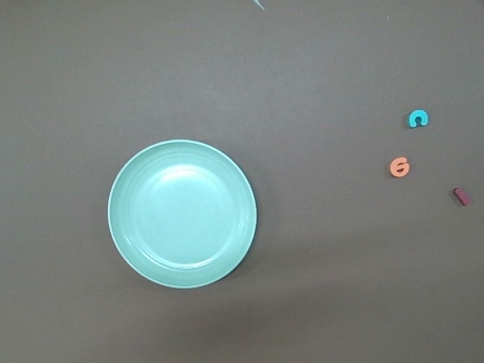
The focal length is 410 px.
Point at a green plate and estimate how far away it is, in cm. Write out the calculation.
Location: (181, 213)
Edges: (108, 214), (257, 214)
Size in the image = 257 - 108 = 149 px
Physical size ~ 19.8 cm
Depth = focal length * physical size / size in the image = 410 * 19.8 / 149 = 54.5 cm
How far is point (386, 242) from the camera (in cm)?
56.7
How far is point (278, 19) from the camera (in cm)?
51.6
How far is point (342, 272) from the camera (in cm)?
57.5
